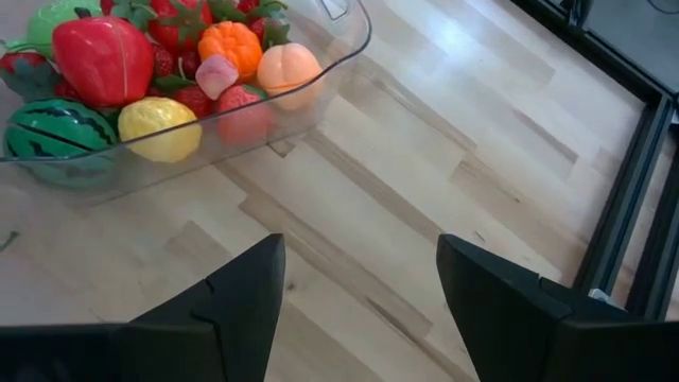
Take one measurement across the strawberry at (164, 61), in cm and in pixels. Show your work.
True span ≈ 2.4 cm
Opposite edges: (163, 47), (165, 76)
Span in the image = √((165 - 163)² + (76 - 47)²) = 29 px
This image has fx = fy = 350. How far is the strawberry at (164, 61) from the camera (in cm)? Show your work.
Depth = focal length · true span / span in the image = 350 · 2.4 / 29 = 29.0 cm
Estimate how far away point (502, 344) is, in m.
0.074
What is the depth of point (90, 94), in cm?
23.2
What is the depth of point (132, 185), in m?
0.263
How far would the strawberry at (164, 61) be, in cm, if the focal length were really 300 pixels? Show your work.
Depth = focal length · true span / span in the image = 300 · 2.4 / 29 = 24.8 cm
